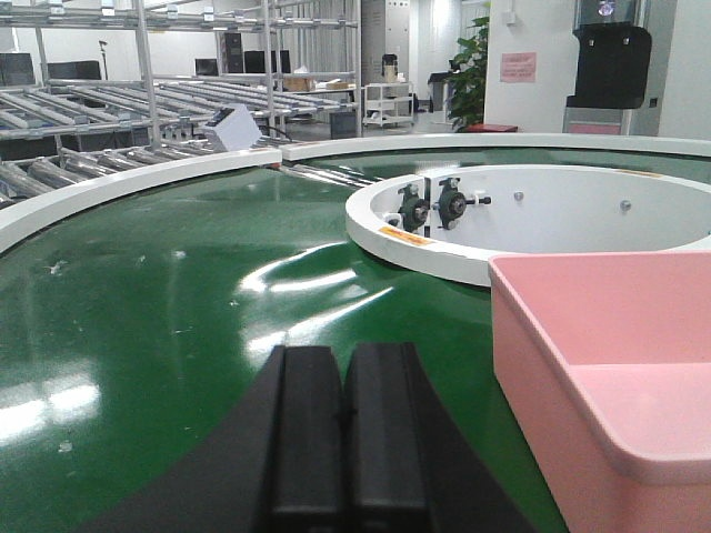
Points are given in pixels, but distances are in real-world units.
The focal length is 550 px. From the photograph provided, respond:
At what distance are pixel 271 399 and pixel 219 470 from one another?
20 millimetres

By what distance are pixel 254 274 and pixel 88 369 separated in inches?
9.46

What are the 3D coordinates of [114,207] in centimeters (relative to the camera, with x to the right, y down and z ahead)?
(-41.9, -6.4, 101.2)

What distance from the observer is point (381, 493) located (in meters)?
0.078

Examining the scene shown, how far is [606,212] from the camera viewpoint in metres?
1.063

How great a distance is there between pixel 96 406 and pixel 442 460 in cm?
40.4

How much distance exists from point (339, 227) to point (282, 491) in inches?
31.22

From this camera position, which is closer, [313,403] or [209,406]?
[313,403]

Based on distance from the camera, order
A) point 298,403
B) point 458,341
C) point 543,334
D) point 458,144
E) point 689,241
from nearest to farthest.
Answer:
point 298,403
point 543,334
point 458,341
point 689,241
point 458,144

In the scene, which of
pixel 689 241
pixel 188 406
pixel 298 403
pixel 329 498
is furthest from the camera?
pixel 689 241

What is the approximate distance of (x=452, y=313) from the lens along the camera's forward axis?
0.560 m

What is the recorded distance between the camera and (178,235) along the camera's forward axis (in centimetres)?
83.9

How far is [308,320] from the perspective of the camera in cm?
55.3

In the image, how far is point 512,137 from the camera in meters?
1.618

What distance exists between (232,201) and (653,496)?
90.7 centimetres

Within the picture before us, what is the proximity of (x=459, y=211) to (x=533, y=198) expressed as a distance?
16.5 centimetres

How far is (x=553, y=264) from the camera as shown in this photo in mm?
441

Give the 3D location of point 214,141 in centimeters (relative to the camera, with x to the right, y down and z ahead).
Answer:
(-42.2, -33.0, 180.8)

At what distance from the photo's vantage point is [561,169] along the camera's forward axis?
3.606 feet

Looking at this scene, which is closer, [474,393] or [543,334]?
[543,334]

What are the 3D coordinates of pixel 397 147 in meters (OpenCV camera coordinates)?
(0.156, -0.275, 1.592)

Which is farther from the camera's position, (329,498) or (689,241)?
(689,241)

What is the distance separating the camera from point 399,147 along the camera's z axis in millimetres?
1592
